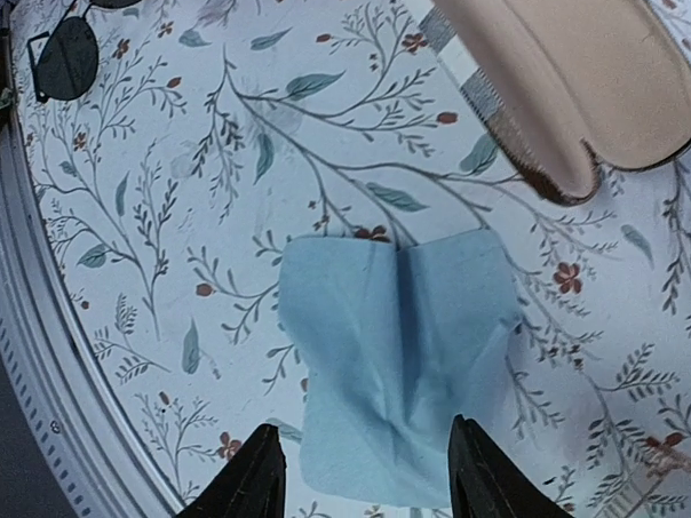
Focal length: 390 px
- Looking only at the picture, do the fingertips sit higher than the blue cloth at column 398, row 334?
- No.
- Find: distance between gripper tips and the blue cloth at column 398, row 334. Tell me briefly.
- The distance separating the blue cloth at column 398, row 334 from the fingertips is 6.9cm.
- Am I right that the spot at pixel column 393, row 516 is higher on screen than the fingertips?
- No.
